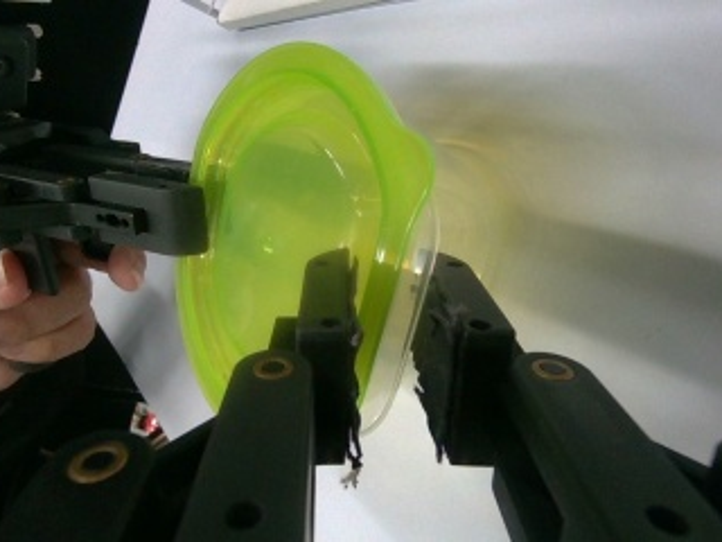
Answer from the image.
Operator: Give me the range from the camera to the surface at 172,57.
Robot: Close to 39.2 centimetres.
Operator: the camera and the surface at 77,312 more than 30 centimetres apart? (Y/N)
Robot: N.
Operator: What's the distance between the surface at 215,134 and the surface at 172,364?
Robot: That's roughly 18.9 centimetres.
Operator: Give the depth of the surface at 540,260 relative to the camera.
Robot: Maybe 14.1 centimetres.
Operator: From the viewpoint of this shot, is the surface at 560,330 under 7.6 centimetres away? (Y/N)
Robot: N.
